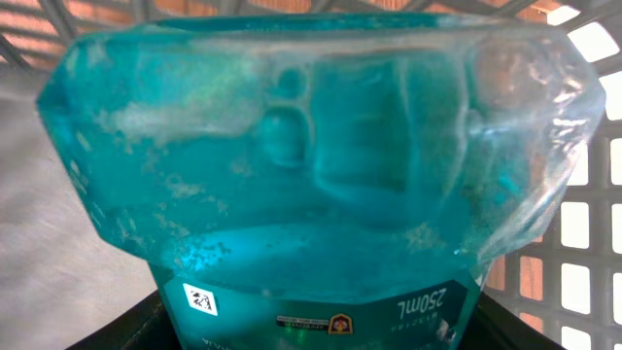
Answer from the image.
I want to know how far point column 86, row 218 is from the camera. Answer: 21.5 centimetres
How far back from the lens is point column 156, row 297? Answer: 7.3 centimetres
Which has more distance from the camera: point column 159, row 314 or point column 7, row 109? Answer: point column 7, row 109
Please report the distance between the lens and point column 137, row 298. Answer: 22.3 centimetres
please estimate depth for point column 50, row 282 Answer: 20.5 centimetres
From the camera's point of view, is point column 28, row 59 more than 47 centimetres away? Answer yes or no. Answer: no
